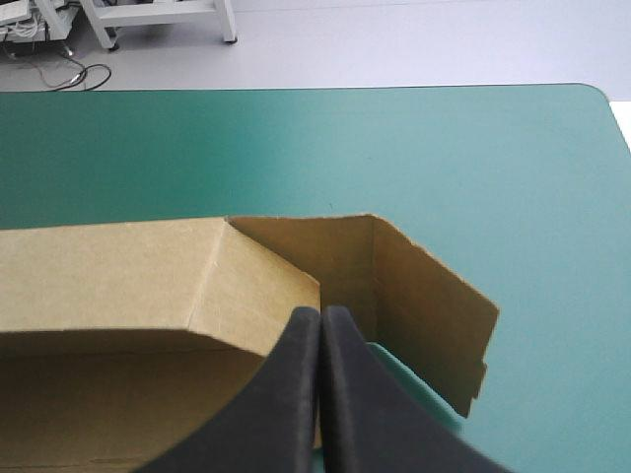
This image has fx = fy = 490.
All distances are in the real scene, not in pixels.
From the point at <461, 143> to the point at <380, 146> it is 100 mm.
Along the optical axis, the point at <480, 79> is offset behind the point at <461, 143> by 1397 mm.
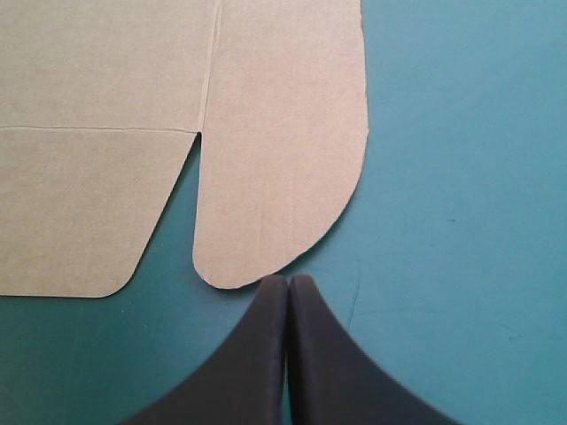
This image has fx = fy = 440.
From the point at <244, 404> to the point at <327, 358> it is 21 mm.
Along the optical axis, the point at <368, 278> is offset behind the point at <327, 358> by 114 mm.
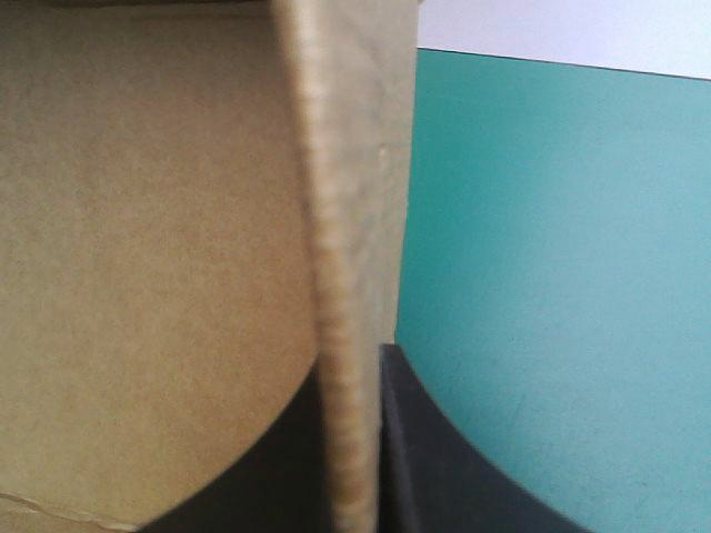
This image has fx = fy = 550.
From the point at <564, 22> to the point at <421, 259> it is 264 mm.
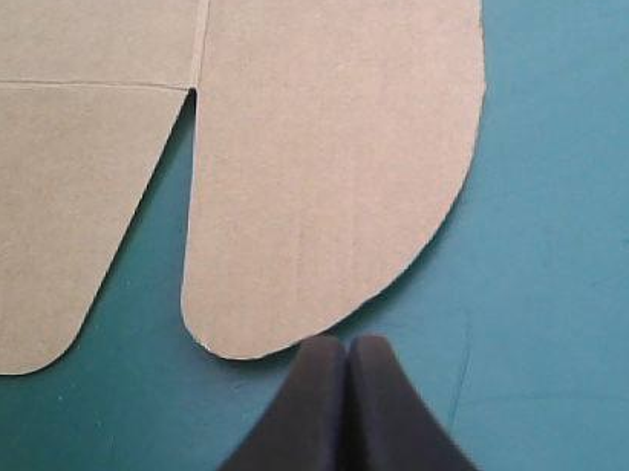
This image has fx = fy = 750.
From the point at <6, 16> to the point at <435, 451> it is 219 mm.
